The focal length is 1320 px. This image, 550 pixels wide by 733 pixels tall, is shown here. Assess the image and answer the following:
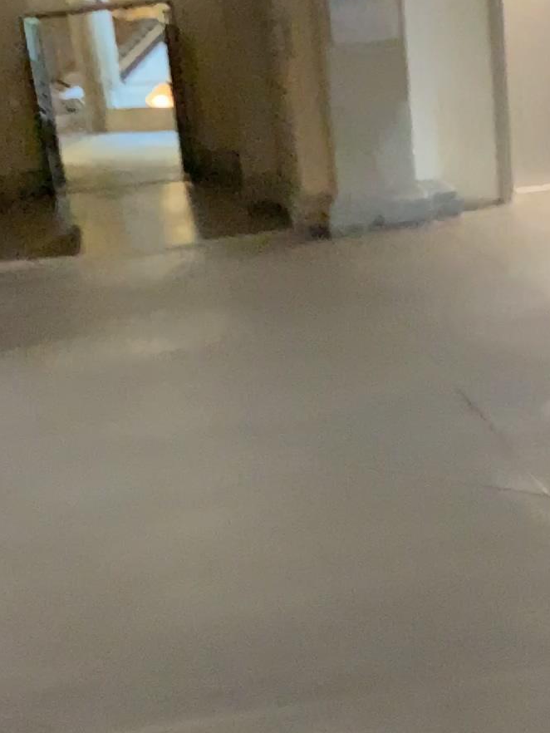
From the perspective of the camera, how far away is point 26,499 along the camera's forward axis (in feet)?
14.0

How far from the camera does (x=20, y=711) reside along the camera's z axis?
2.88 meters

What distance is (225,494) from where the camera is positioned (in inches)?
162

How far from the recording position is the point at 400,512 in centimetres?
378

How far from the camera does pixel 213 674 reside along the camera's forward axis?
2.96m

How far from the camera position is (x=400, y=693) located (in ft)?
9.09
